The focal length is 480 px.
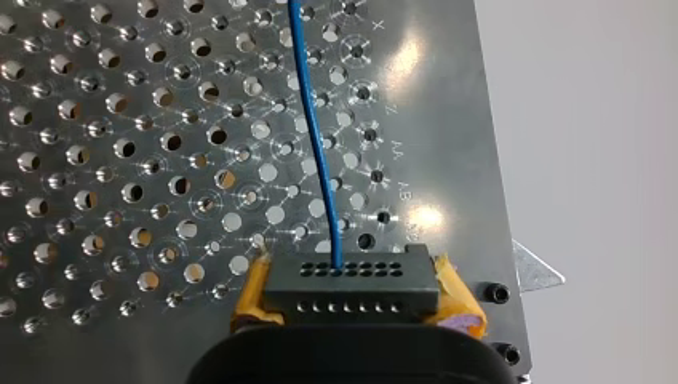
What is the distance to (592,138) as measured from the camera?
10.38 inches

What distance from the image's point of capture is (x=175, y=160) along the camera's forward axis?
216mm

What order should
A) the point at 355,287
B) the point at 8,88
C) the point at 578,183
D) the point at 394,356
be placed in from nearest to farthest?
the point at 394,356 → the point at 355,287 → the point at 8,88 → the point at 578,183

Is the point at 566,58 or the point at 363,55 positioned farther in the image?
the point at 566,58

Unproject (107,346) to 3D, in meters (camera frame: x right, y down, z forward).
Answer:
(-0.102, 0.062, 0.212)

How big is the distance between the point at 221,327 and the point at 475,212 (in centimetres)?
13.2

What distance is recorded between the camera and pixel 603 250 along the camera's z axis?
0.859ft

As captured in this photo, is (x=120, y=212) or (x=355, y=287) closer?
(x=355, y=287)

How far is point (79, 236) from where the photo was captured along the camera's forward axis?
211 millimetres

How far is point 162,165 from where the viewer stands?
0.708 ft

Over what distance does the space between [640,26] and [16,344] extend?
0.351 m

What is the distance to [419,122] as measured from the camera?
0.232 m

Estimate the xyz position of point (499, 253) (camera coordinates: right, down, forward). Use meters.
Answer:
(0.078, 0.024, 0.236)

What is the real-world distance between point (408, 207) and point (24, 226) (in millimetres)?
170

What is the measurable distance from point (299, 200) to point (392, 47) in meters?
0.086

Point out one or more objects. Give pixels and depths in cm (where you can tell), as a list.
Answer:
- black connector (352,280): 11.5 cm
- perforated bench (120,160): 21.4 cm
- blue cable (315,151)

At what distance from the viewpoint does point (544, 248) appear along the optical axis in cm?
25.8

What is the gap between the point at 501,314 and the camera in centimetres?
23.5
